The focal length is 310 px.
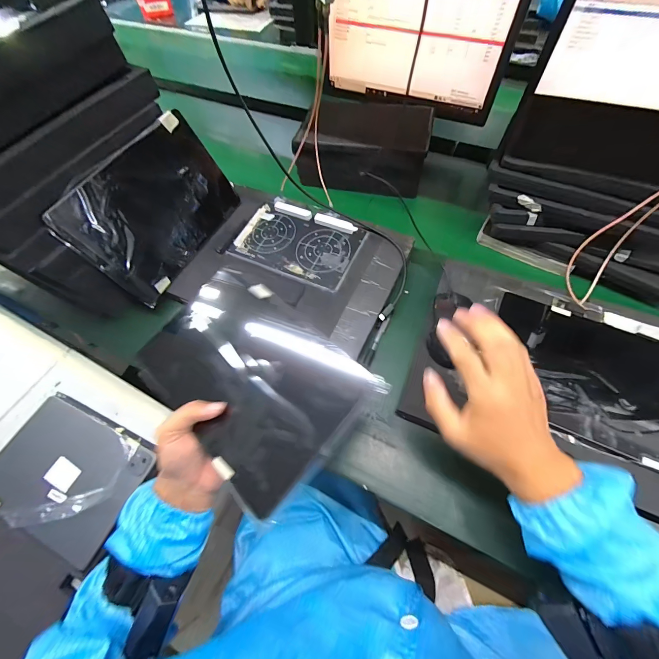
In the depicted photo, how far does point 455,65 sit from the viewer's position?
1.899 feet

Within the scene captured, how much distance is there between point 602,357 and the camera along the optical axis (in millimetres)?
920

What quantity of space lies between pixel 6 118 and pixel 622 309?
2.969ft

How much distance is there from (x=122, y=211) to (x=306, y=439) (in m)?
0.42

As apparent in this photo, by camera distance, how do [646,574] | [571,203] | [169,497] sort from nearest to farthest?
1. [646,574]
2. [169,497]
3. [571,203]

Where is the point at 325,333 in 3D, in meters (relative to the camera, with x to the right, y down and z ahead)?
(-0.006, 0.005, 0.448)

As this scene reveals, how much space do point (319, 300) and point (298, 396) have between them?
0.19 meters

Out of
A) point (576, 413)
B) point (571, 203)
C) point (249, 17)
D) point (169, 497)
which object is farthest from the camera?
point (249, 17)

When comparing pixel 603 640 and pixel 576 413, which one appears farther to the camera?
pixel 576 413

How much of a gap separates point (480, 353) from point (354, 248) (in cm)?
29.2

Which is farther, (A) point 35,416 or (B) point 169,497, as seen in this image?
(A) point 35,416

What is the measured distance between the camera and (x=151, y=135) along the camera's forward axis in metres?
0.47

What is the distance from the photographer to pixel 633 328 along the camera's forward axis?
1.379 ft

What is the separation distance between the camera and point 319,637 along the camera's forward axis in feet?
0.96

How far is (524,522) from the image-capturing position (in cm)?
29.2

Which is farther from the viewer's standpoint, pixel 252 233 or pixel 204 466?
pixel 252 233

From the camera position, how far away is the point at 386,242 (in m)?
0.52

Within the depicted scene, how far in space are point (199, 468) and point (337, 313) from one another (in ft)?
0.87

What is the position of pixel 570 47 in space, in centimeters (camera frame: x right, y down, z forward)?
(36.5, -42.9, 47.6)

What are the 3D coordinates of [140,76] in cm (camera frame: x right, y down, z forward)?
(-26.1, -34.9, 43.2)

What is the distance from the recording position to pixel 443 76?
59.8 cm

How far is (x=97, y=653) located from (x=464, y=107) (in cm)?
93.0

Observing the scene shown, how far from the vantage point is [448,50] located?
568 millimetres
